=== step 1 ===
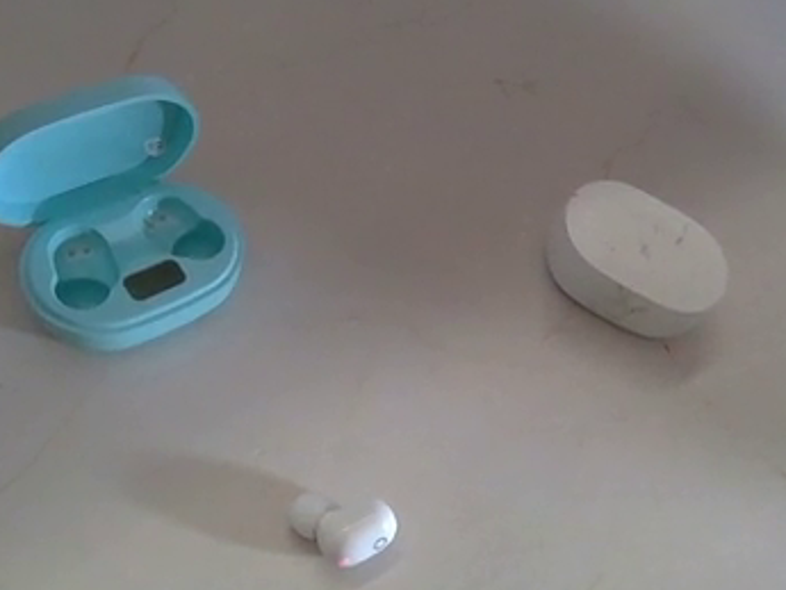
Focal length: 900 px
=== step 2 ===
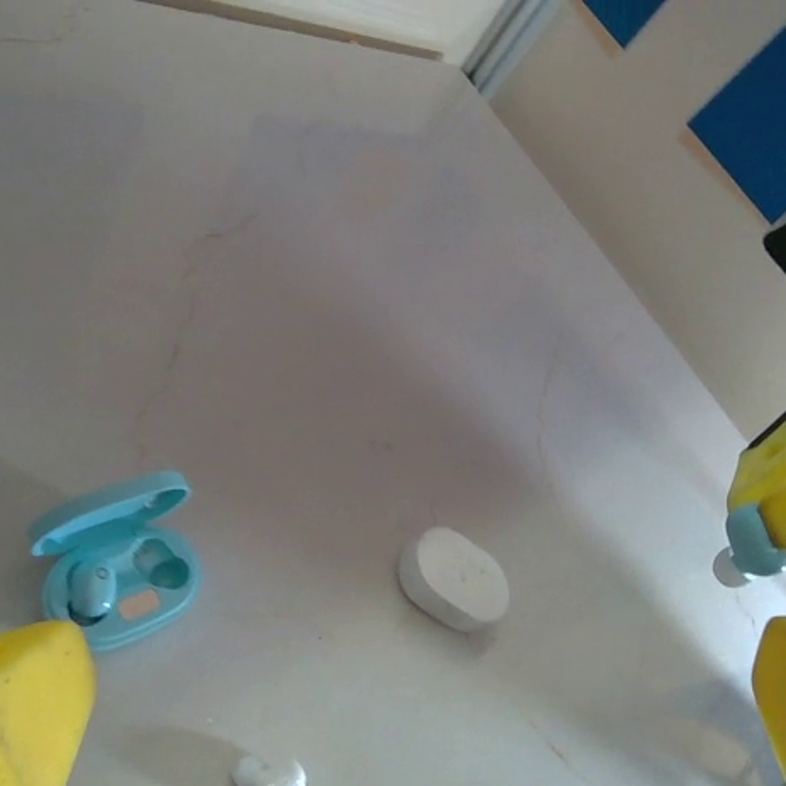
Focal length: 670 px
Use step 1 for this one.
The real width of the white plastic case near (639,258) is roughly 2.3 in.
